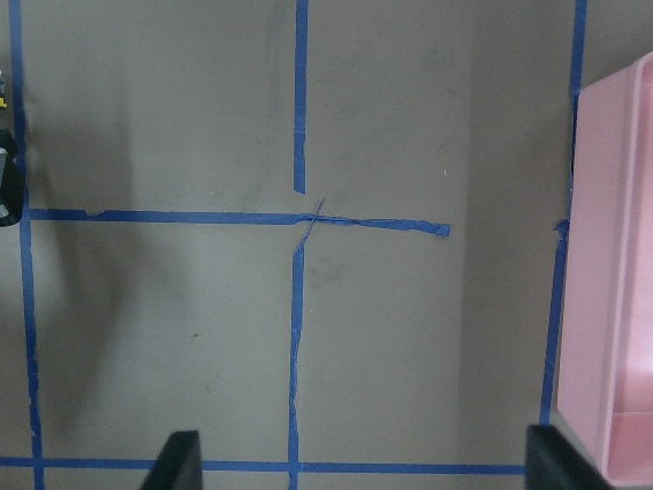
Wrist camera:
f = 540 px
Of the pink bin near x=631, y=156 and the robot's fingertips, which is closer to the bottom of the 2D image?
the robot's fingertips
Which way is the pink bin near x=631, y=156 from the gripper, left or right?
right
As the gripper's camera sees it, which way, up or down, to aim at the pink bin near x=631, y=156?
up
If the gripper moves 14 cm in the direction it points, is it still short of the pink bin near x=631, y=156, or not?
yes
